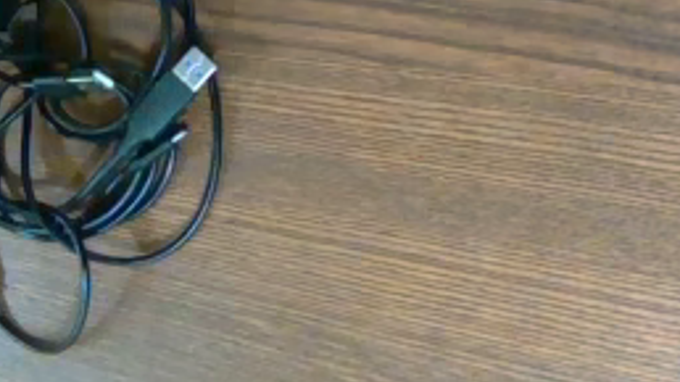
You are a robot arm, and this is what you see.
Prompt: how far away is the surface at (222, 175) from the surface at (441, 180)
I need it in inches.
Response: 3.3 in

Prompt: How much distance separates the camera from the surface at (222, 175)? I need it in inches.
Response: 12.9 in

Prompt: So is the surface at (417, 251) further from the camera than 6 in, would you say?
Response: yep

